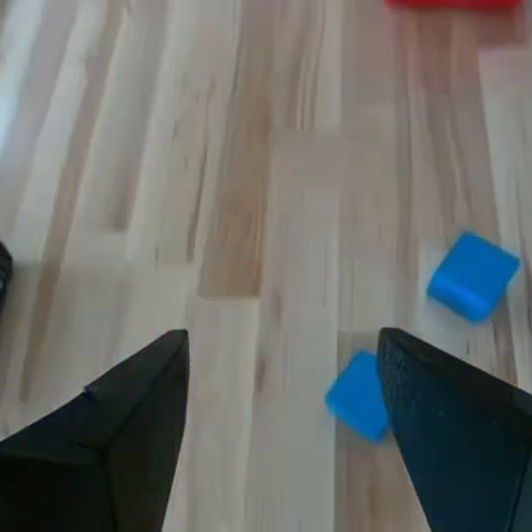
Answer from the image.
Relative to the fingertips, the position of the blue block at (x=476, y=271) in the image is higher.
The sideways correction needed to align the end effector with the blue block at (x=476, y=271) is 0.10 meters to the right.
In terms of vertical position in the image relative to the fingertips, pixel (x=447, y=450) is further down.
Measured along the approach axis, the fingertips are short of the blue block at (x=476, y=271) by 0.12 meters.
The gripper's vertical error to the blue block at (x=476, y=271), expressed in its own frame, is 0.02 meters down.
